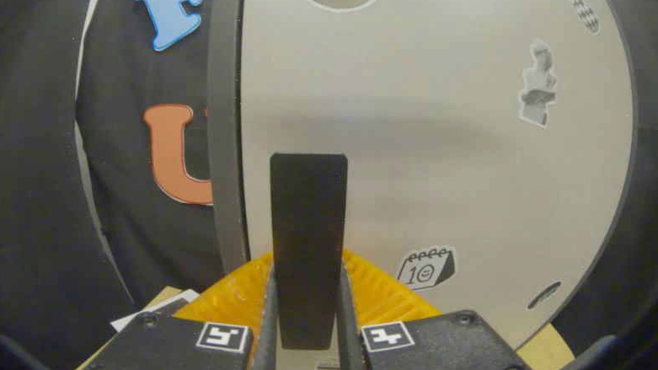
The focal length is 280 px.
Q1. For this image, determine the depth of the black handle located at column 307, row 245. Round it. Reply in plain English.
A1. 12 cm from the camera.

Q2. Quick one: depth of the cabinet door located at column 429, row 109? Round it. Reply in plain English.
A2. Approximately 14 cm.

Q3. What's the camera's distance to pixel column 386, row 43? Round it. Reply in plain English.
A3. 13 cm from the camera.

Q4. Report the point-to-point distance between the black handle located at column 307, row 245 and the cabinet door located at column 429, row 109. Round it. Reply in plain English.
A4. That's roughly 10 cm.

